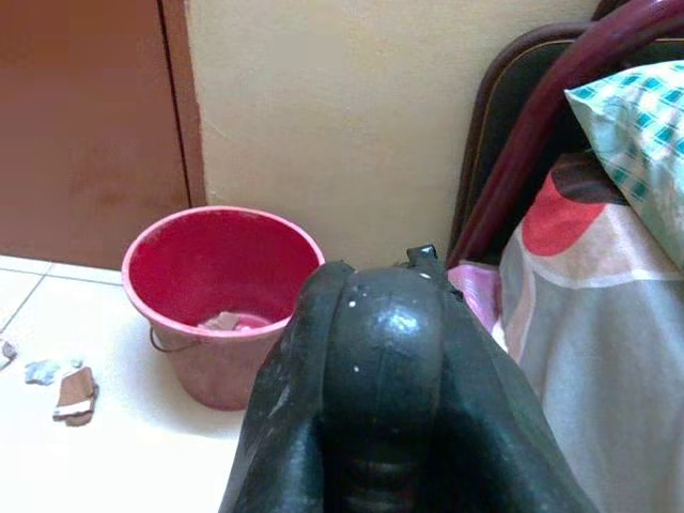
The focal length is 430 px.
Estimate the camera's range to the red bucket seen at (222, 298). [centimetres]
Around 85.5 centimetres.
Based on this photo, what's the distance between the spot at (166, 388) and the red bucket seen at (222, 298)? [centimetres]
Just about 18.9 centimetres.
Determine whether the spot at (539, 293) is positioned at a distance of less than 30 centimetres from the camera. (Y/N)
N.
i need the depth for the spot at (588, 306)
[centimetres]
40.9 centimetres from the camera.
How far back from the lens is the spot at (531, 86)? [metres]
Maybe 0.545 metres.
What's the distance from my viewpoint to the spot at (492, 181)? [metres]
I'd say 0.597 metres.
